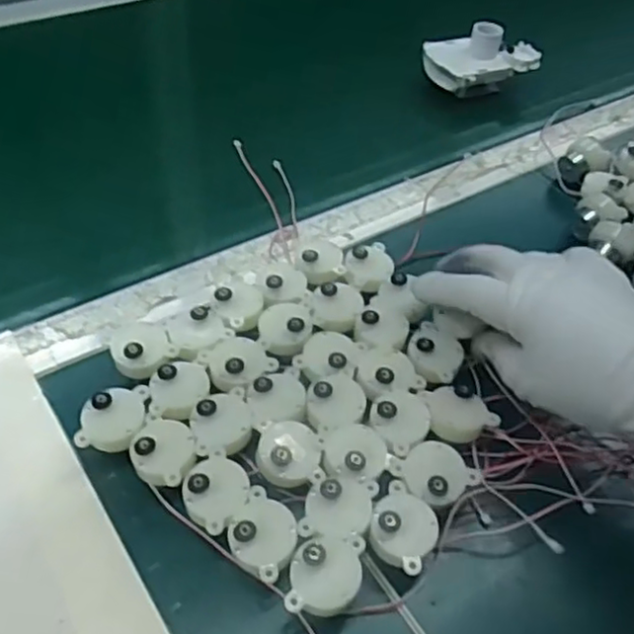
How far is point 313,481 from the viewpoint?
0.337m

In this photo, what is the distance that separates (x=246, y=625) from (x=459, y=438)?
14.3 cm

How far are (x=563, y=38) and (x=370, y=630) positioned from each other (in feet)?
2.716

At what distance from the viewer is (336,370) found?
0.379 m

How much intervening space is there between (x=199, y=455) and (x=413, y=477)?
10.9cm

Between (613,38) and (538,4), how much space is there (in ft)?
0.377

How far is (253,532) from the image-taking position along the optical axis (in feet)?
1.017

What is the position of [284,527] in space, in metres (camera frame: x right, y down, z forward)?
(-0.015, 0.100, 0.318)

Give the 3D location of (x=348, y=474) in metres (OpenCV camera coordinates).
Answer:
(0.016, 0.080, 0.339)

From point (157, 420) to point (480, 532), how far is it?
0.589 ft

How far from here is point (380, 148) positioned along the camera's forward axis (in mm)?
1038

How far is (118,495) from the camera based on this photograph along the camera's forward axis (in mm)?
349

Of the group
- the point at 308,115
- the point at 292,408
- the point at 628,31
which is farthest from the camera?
the point at 308,115

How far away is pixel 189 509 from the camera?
0.323 meters

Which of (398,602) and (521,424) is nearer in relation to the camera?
(398,602)

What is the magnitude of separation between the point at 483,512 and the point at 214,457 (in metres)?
0.144

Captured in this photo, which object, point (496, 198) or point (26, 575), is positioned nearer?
point (26, 575)

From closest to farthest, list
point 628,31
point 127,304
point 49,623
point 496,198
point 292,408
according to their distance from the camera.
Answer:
point 49,623, point 292,408, point 127,304, point 496,198, point 628,31

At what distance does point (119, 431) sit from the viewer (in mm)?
348

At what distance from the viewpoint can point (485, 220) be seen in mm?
558

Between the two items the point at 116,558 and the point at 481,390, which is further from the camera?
the point at 481,390

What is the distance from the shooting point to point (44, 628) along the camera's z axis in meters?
0.304

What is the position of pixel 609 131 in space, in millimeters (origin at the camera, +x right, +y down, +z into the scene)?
(264, -167, 606)
